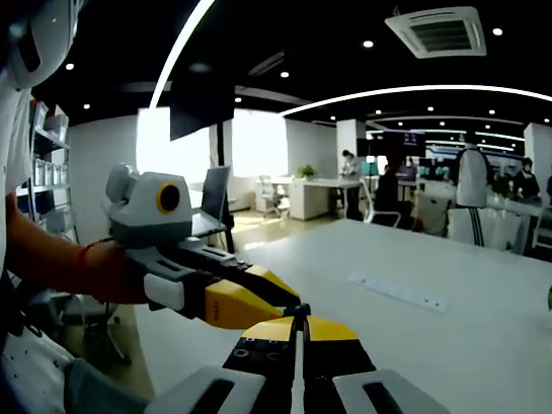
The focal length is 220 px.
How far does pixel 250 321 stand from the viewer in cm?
11.7

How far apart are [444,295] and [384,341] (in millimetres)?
267

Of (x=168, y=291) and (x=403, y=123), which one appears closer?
(x=168, y=291)

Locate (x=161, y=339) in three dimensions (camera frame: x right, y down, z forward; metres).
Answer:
(-0.262, 0.285, 0.361)

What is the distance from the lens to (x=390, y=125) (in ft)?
18.790

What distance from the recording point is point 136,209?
0.502 feet

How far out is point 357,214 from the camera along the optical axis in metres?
4.290

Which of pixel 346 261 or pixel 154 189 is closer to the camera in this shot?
pixel 154 189

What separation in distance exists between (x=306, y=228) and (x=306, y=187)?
2.853 ft

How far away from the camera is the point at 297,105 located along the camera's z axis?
5299 millimetres

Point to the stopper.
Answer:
[300,312]

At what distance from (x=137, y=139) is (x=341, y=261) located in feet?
13.945

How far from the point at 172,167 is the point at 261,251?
376.0 cm

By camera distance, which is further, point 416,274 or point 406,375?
point 416,274

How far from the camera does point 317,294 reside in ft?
1.774

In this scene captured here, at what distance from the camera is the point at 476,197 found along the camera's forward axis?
5.066 feet

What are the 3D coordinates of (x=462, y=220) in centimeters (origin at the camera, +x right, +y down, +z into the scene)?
(91.9, 5.3, 77.3)

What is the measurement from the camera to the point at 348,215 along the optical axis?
419.7 cm
